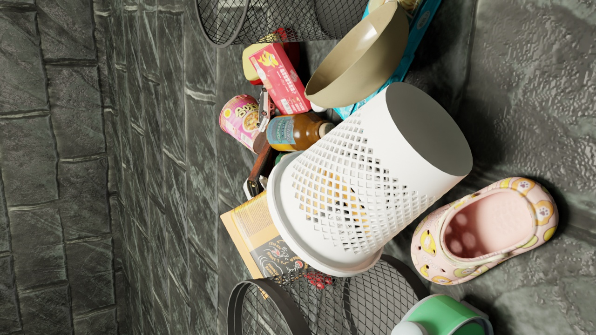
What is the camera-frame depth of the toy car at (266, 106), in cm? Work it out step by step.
Edges: (264, 86), (262, 132)
Actual size across the line of sight ≈ 9.0 cm
Size in the image = √((264 - 262)² + (132 - 86)²) = 46 px
Focal length ≈ 430 px
Depth = focal length · actual size / size in the image = 430 · 9.0 / 46 = 84.1 cm
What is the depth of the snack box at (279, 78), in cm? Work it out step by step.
Edges: (264, 47), (301, 113)
Actual size across the line of sight ≈ 13.8 cm
Size in the image = √((301 - 264)² + (113 - 47)²) = 76 px
Depth = focal length · actual size / size in the image = 430 · 13.8 / 76 = 78.1 cm
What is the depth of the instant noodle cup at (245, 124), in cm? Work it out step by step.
Edges: (221, 110), (265, 142)
Actual size across the line of sight ≈ 11.5 cm
Size in the image = √((265 - 221)² + (142 - 110)²) = 54 px
Depth = focal length · actual size / size in the image = 430 · 11.5 / 54 = 91.6 cm
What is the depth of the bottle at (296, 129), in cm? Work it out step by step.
Edges: (266, 134), (334, 126)
Actual size across the line of sight ≈ 12.0 cm
Size in the image = √((334 - 266)² + (134 - 126)²) = 68 px
Depth = focal length · actual size / size in the image = 430 · 12.0 / 68 = 75.9 cm
